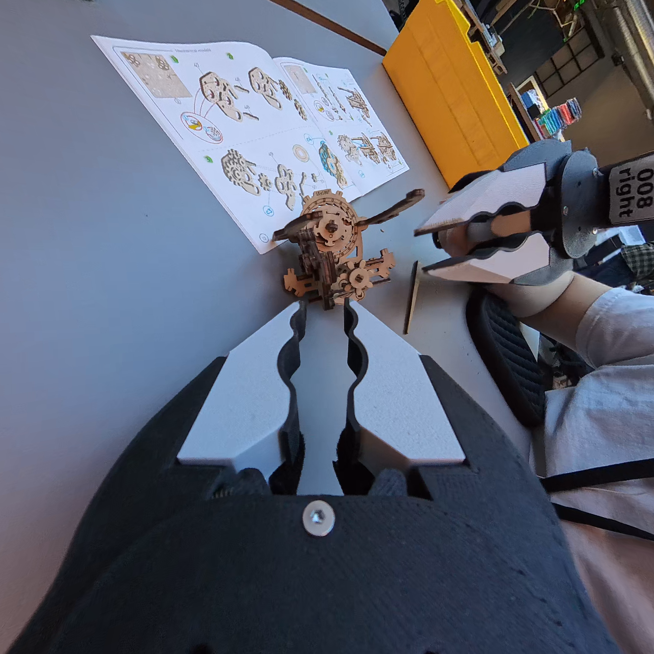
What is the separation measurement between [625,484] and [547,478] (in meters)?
0.061

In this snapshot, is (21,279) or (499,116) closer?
(21,279)

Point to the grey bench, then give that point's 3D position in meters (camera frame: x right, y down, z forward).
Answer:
(88, 247), at (-0.102, -0.034, 0.117)

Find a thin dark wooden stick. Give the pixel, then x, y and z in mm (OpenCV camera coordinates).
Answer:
(410,300), at (83, -26, 274)

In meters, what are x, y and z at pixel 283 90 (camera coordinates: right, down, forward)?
(-0.036, -0.199, 0.231)

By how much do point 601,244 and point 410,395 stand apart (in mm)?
4803

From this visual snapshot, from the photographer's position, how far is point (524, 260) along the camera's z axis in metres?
0.185

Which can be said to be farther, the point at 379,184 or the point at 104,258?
the point at 379,184

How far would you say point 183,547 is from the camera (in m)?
0.047

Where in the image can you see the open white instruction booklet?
[248, 116]

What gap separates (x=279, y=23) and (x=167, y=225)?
11.33 inches

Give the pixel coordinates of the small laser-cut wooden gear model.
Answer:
(332, 247)

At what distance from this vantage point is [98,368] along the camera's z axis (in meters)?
0.107

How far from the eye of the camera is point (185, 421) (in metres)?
0.073

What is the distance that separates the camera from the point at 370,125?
341 millimetres

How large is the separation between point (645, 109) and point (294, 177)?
793.2cm

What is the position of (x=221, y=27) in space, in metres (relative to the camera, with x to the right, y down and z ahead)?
(-0.083, -0.236, 0.216)

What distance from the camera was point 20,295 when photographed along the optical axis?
0.100 meters

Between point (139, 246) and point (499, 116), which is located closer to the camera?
point (139, 246)

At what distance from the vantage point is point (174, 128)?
16.2cm

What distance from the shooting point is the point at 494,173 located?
6.62 inches
